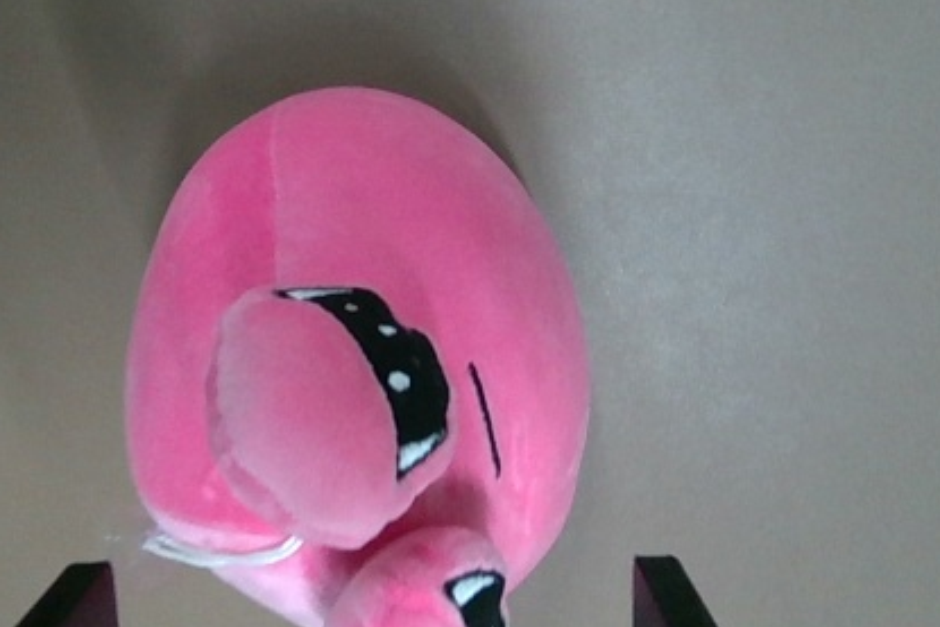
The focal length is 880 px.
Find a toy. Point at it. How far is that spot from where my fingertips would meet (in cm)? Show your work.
Where the fingertips would meet: pixel (375, 573), depth ≈ 16.4 cm
Toy: pixel (363, 322), depth ≈ 19.4 cm
Forward = object depth − fingertip depth = 19.4 − 16.4 = 3.0 cm
Right of the fingertips ≈ -0.5 cm
Down from the fingertips ≈ -4.5 cm
Total distance = √(forward² + right² + down²) = √(3.0² + (-0.5)² + (-4.5)²) = 5.4 cm
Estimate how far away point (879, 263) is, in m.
0.337
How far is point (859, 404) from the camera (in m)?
0.348
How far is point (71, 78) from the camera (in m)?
0.359
